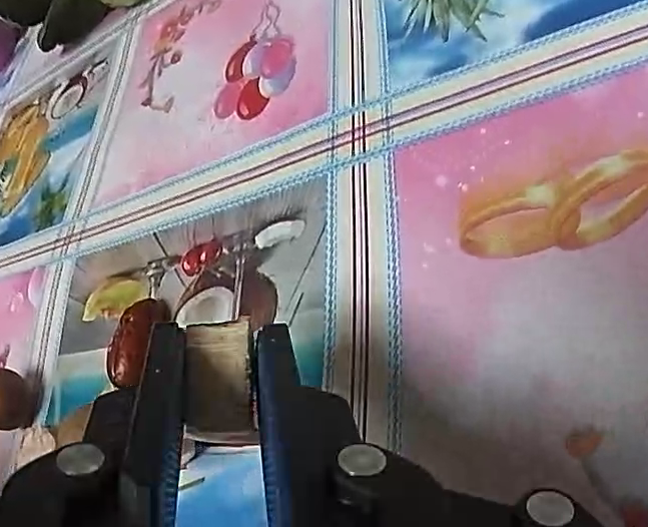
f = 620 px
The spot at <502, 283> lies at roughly 5.7 in from the camera.
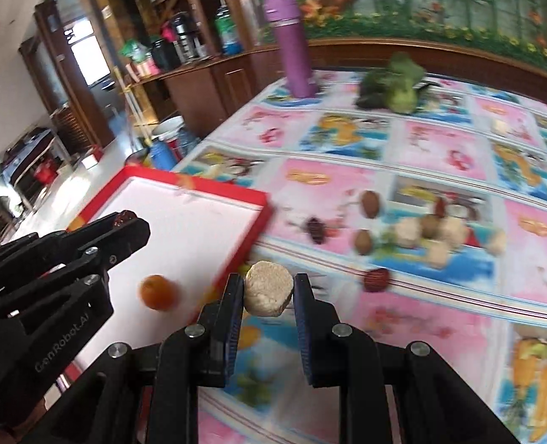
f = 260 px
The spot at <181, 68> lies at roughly 53.0 in from the camera.
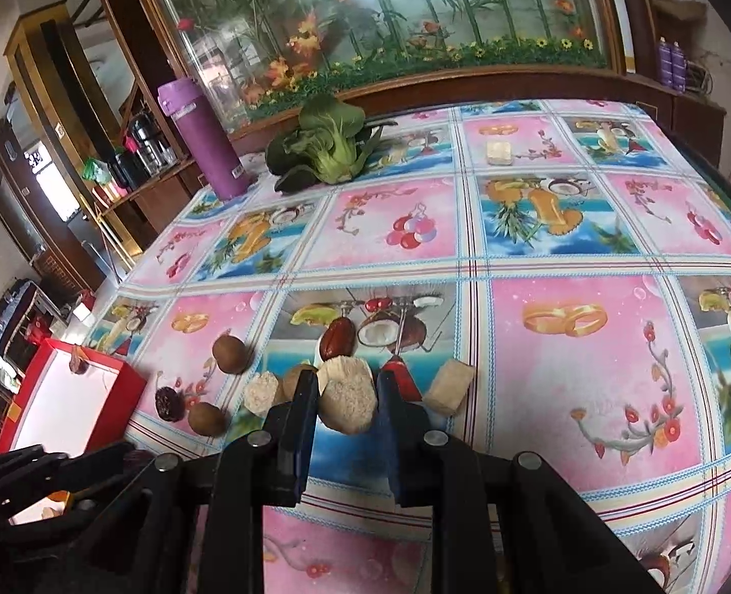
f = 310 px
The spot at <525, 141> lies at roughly 12.0 in from the camera.
